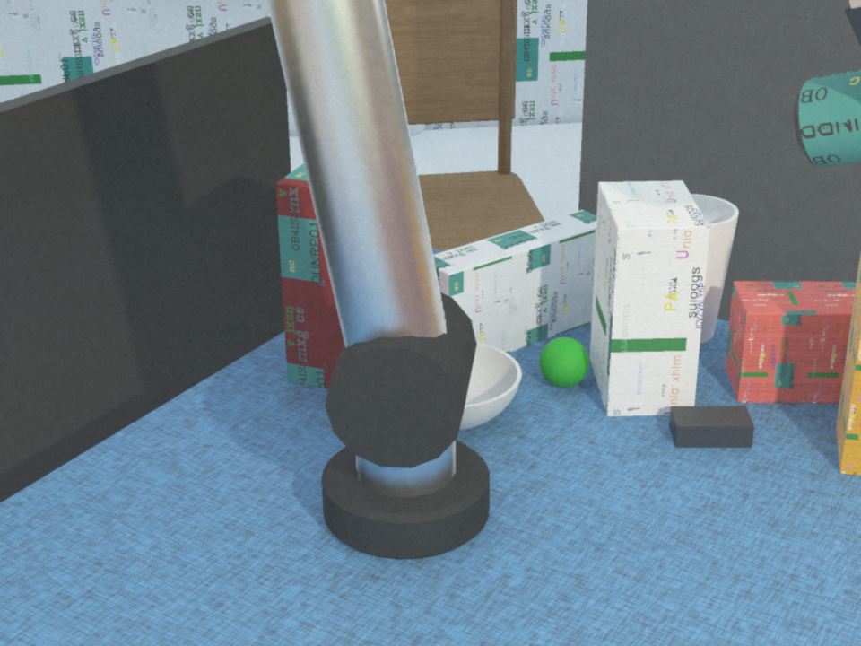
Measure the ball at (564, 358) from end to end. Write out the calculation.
Physical size: about 3.9 cm
Edge pixels: (564, 337), (564, 387)
Apparent size = 387 - 337 = 50 px
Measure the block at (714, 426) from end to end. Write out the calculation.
Physical size: about 6.1 cm
Edge pixels: (669, 426), (753, 426)
Apparent size = 753 - 669 = 84 px
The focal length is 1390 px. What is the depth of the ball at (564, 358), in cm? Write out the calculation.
Depth = focal length * physical size / apparent size = 1390 * 3.9 / 50 = 108.4 cm
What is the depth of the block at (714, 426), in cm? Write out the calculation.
Depth = focal length * physical size / apparent size = 1390 * 6.1 / 84 = 100.9 cm
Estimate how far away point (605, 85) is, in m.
1.604
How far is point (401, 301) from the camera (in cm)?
84.7
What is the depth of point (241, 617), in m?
0.849
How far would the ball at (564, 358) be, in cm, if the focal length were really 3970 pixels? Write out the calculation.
Depth = focal length * physical size / apparent size = 3970 * 3.9 / 50 = 309.7 cm
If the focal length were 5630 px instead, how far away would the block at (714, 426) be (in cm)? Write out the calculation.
Depth = focal length * physical size / apparent size = 5630 * 6.1 / 84 = 408.8 cm
